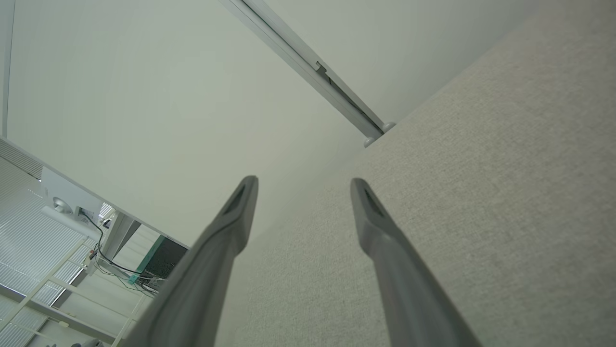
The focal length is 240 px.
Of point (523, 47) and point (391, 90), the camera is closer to point (523, 47).
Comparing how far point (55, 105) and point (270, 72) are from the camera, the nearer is point (270, 72).
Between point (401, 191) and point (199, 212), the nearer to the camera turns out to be point (401, 191).
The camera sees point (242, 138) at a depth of 0.748 m.
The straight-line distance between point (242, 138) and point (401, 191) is 0.587 m.
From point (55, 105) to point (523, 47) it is 1.213 m.
